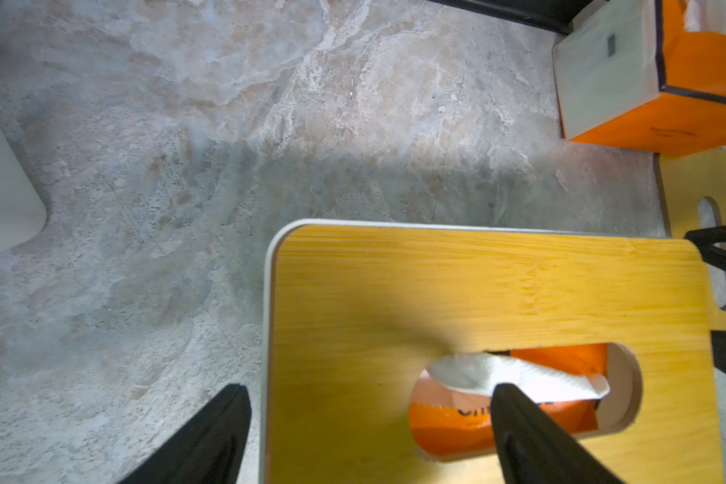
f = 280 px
the tissue box @ 661,88 horizontal offset from tool tip ... Right by 19 centimeters.
the tissue box @ 661,88 distance along gripper axis ... 15 centimeters.
Aim at the tissue box @ 661,88 image vertical direction ... Up.
